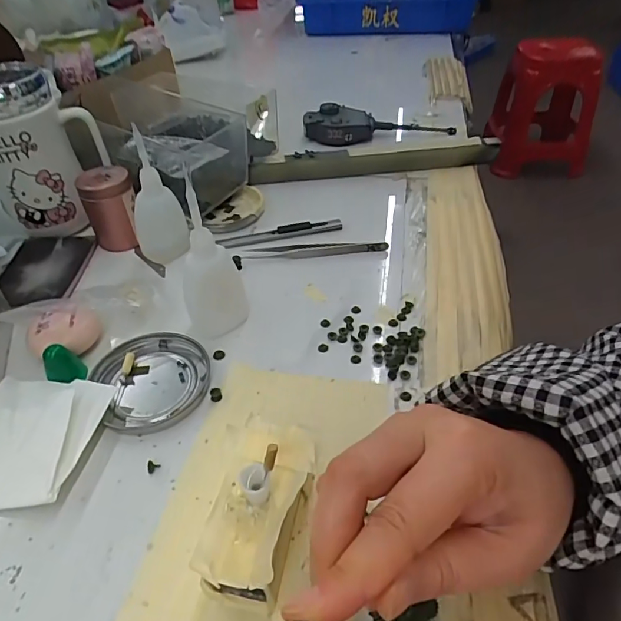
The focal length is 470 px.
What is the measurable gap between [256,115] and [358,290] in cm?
26.0

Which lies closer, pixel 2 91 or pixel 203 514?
pixel 203 514

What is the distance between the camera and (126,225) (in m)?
0.424

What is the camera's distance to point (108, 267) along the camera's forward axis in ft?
1.393

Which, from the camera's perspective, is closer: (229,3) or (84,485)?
(84,485)

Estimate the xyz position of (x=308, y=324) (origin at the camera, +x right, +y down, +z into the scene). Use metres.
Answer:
(-0.002, 0.011, 0.356)

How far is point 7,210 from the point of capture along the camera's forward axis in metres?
0.429

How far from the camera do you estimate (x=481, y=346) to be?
13.06 inches

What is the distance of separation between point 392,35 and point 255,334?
877 millimetres

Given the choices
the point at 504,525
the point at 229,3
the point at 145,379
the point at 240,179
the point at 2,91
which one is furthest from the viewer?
the point at 229,3

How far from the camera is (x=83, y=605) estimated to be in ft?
0.731

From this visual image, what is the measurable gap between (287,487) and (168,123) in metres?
0.459

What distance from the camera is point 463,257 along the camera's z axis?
41.1 centimetres

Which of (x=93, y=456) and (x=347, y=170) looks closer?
(x=93, y=456)

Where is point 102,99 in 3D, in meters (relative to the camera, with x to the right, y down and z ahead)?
(-0.246, -0.250, 0.554)

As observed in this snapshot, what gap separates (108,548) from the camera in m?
0.242

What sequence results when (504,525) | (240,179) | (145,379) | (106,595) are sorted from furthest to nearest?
1. (240,179)
2. (145,379)
3. (106,595)
4. (504,525)

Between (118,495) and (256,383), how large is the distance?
0.105 m

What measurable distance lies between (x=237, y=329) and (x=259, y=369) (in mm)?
42

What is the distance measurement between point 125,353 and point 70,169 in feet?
0.689

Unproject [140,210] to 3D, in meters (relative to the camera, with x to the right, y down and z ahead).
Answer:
(-0.144, -0.084, 0.396)

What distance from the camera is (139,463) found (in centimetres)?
27.6

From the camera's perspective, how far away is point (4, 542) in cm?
24.5
